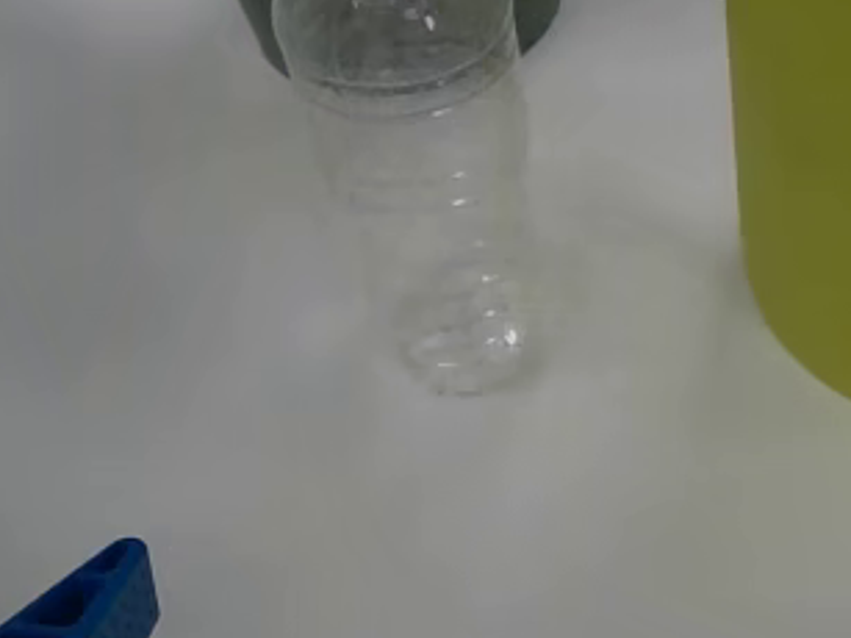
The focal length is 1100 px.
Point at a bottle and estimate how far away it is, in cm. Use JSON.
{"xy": [403, 34], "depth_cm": 27.4}
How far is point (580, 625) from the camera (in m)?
0.34
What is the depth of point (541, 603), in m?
0.34
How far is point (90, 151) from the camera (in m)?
0.50
